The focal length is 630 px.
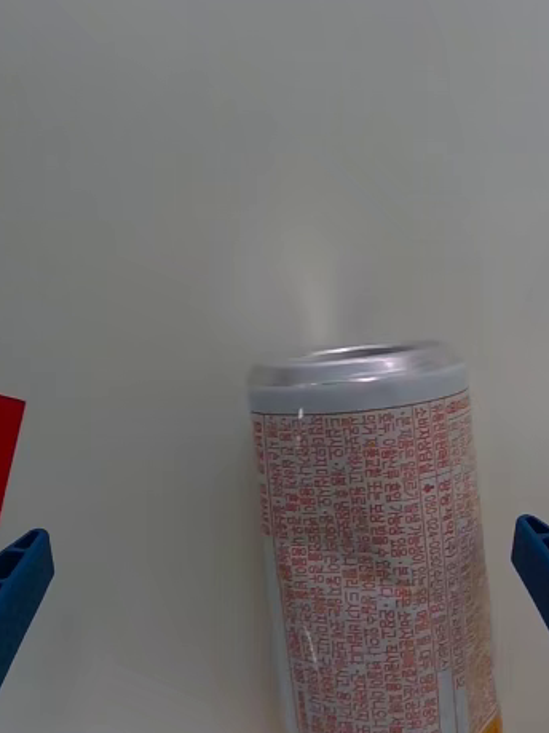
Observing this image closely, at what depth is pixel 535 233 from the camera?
181 millimetres

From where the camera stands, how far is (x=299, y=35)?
0.559 ft

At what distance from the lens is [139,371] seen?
17.1 cm

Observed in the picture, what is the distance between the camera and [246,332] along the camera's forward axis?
17.3 cm

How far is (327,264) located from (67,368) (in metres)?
0.08

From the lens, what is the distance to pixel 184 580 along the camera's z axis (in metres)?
0.18

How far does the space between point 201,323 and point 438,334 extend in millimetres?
67

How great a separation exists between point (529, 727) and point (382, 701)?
0.09 meters

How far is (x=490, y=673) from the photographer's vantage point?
14.6 centimetres

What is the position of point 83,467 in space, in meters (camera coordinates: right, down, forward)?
(-0.052, 0.027, 0.171)

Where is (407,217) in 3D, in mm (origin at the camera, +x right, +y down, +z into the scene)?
(38, -42, 177)

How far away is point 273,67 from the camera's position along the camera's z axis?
0.17 metres

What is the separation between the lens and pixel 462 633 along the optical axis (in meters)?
0.13

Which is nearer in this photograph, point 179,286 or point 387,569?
point 387,569

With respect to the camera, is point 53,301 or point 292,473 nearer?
point 292,473

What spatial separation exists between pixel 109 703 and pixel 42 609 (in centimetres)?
3.3

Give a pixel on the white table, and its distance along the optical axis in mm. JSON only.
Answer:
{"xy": [288, 87], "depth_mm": 171}
